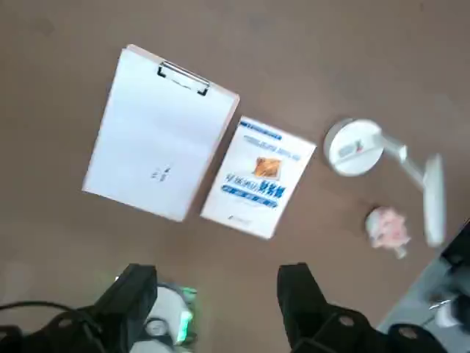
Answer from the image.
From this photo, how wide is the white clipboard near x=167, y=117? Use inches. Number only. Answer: 8.8
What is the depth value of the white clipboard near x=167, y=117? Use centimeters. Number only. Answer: 55.2
